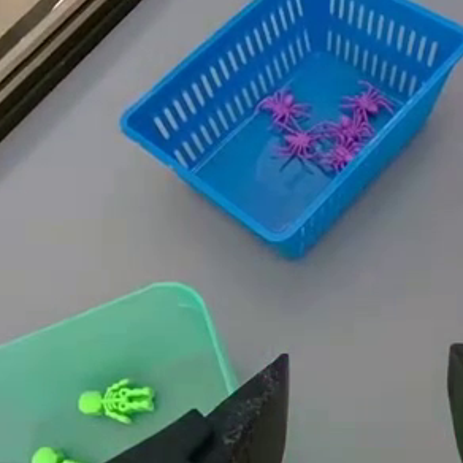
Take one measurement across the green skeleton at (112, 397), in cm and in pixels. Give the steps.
Actual size ≈ 3.6 cm
Edges: (84, 391), (155, 407)
Apparent size = √((155 - 84)² + (407 - 391)²) = 73 px
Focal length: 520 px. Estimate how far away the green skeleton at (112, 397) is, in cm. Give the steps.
Depth = focal length × actual size / apparent size = 520 × 3.6 / 73 = 25.6 cm
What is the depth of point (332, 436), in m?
0.24
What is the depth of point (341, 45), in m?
0.32
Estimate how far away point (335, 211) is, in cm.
26.7
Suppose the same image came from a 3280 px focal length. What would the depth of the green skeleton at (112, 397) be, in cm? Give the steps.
Depth = focal length × actual size / apparent size = 3280 × 3.6 / 73 = 161.8 cm
